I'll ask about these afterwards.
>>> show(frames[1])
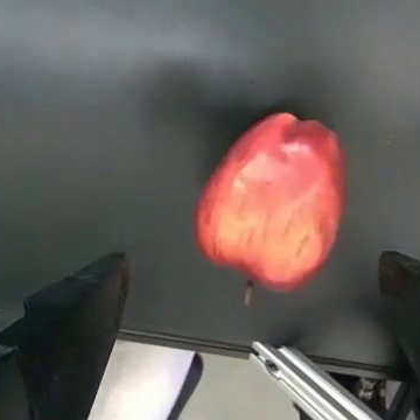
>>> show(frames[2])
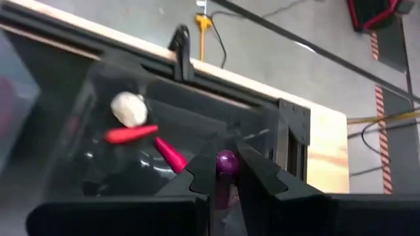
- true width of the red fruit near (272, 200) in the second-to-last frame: 5.5 cm
